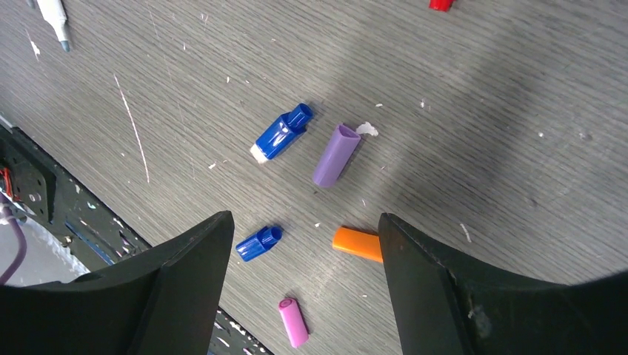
Checking: how far is the spot at (422, 132) from my camera right now in cm? A rough figure will do. Answer in a sentence. Answer: The depth at the spot at (422, 132) is 14 cm.
Can you measure the spot at (433, 76) to the spot at (422, 132) in cm? A rough figure will do. Answer in a sentence. Answer: In the real scene, the spot at (433, 76) and the spot at (422, 132) are separated by 2 cm, point to point.
Is the spot at (253, 330) more in the foreground than the spot at (461, 130)? True or false? Answer: false
Please determine how far apart the spot at (461, 130) and the spot at (276, 331) are. (Unit: cm) A rough figure will do. Answer in a sentence. Answer: The Euclidean distance from the spot at (461, 130) to the spot at (276, 331) measures 19 cm.
Find out if the spot at (276, 331) is farther than 30 cm from the camera
True or false? Answer: false
